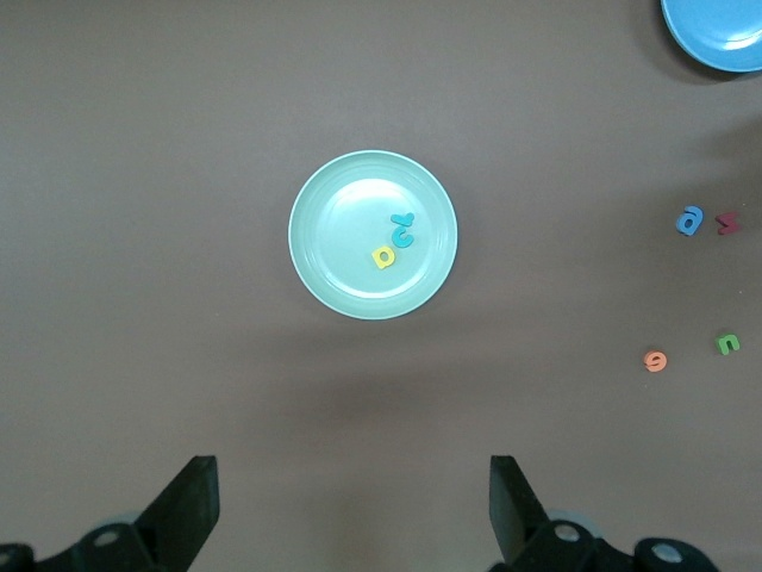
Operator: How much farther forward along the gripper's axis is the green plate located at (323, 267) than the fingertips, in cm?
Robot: 40.3 cm
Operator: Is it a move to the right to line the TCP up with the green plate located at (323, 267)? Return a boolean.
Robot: false
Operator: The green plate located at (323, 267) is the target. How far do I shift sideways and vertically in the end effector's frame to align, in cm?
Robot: 6.5 cm left, 5.6 cm up
